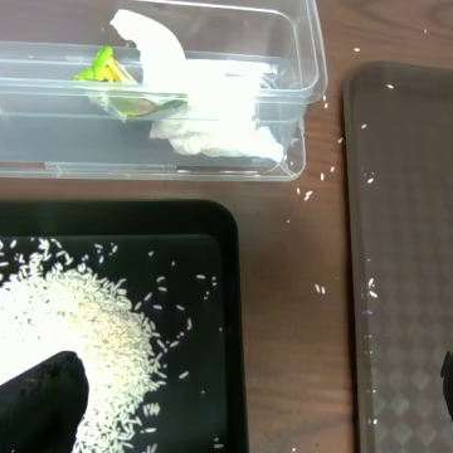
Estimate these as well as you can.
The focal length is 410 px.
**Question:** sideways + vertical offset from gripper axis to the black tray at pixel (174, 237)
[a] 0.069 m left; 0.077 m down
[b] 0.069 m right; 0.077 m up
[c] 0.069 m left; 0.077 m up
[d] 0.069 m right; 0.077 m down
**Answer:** [a]

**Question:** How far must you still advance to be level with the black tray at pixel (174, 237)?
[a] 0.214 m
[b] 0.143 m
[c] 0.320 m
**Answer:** [a]

